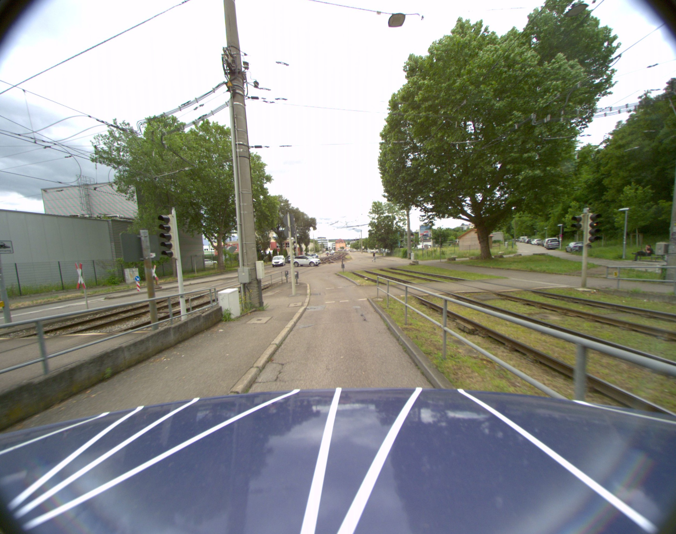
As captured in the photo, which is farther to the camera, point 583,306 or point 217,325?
point 583,306

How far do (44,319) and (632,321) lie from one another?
73.7ft

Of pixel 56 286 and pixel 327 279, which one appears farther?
pixel 56 286

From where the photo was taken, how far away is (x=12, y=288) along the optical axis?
18.1 m

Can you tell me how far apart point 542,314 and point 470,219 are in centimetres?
2227

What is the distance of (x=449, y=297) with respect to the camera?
9950 millimetres

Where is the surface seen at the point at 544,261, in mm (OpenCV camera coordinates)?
(18413, -754, 21347)

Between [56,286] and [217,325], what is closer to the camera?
[217,325]

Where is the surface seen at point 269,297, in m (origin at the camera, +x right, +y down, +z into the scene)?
(-3.73, 1.48, 12.77)

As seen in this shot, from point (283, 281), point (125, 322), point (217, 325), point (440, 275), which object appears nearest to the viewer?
point (217, 325)

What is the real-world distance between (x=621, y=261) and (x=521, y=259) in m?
7.30

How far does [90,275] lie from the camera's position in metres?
25.3

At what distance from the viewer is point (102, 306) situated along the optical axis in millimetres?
14007

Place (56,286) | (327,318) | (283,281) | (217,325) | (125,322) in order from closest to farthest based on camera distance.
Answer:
(217,325) < (327,318) < (125,322) < (283,281) < (56,286)

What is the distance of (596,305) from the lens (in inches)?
303

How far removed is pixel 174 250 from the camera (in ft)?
26.0

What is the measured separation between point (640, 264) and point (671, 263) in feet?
32.2

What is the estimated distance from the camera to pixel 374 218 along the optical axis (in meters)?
58.9

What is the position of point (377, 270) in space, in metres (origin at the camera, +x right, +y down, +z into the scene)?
(4.06, 0.08, 25.13)

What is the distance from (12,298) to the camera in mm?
17517

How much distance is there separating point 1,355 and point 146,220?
22.7m

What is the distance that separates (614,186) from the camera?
3158 cm

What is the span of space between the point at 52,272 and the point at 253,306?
28040 mm
